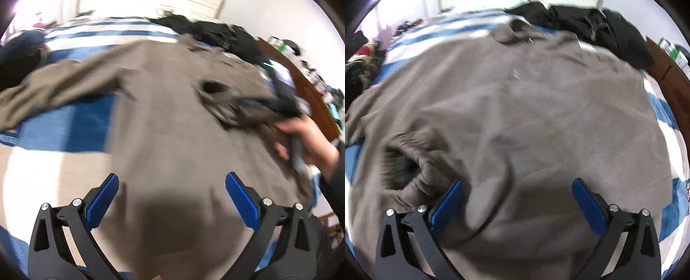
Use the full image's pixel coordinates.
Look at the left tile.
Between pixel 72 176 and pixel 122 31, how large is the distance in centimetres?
77.6

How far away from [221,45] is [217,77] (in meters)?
0.46

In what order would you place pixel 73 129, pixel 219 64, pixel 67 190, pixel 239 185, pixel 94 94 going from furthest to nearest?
pixel 219 64 > pixel 94 94 > pixel 73 129 > pixel 67 190 > pixel 239 185

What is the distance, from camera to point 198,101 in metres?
0.23

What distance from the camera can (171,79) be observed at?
0.848 feet

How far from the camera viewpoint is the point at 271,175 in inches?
7.68

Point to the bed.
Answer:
(54, 129)

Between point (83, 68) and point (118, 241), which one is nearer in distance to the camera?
point (118, 241)

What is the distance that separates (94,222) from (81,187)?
102 mm

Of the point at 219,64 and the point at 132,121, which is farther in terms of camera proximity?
the point at 219,64

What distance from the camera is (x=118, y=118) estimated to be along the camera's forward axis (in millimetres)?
196

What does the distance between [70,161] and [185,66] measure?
334 millimetres

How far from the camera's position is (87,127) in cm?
18.0

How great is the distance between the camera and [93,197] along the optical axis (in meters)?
0.07

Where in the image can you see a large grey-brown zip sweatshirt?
(164, 121)

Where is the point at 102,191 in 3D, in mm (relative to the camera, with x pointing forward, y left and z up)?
(81, 51, -39)

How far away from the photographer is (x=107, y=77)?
0.22m

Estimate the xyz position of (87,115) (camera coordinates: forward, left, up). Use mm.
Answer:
(189, 144, 39)

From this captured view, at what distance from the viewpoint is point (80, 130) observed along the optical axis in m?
0.17
